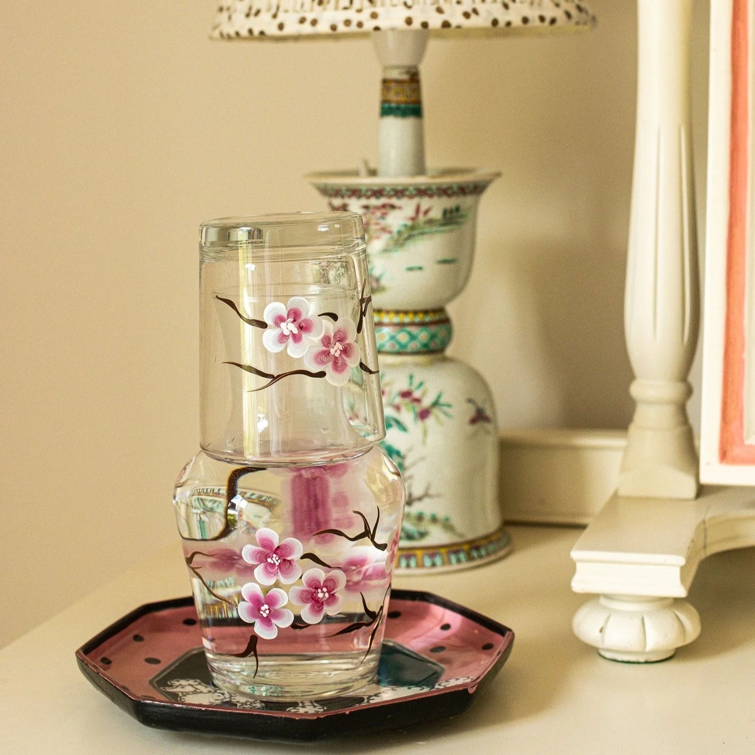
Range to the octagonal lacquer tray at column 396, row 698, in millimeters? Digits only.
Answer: 651
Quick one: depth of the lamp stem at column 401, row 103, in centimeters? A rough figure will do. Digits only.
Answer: 87
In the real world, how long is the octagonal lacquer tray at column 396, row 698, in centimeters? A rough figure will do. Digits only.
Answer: 16
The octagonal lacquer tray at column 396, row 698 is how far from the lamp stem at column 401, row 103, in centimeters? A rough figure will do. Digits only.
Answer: 34
